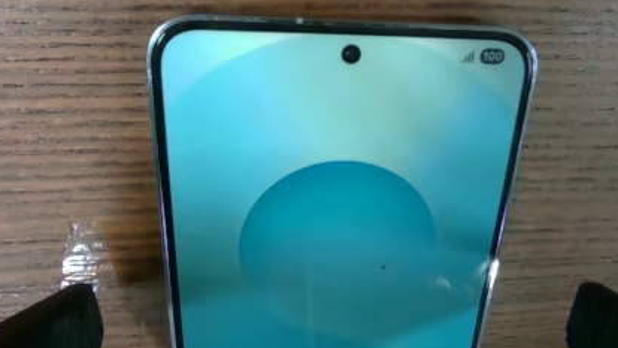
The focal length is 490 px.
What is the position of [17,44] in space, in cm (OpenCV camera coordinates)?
(-5.2, -2.3, 8.8)

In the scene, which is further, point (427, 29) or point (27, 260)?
point (27, 260)

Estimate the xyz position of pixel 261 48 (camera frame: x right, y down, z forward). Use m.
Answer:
(-0.008, -0.022, 0.083)

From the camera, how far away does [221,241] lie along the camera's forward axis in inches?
3.86

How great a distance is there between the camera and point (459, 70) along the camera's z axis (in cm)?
8.6

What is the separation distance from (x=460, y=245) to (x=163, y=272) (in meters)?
0.07

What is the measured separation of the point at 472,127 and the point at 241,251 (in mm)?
52

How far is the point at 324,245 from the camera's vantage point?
101 mm

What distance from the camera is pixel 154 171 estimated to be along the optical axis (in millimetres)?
100

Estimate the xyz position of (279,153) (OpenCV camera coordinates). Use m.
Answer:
(-0.005, -0.004, 0.091)

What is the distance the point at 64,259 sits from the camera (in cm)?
10.7

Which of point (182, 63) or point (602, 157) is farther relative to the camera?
point (602, 157)

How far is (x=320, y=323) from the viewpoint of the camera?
0.11 metres

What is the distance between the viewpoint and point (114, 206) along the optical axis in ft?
0.34

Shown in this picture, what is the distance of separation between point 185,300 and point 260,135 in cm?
4.0

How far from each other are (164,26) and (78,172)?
0.115 ft

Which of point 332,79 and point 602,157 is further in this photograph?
point 602,157

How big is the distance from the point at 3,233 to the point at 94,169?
24mm

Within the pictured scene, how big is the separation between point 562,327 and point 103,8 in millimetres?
132

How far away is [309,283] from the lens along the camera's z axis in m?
0.10

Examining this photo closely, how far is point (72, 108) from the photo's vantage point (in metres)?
0.09
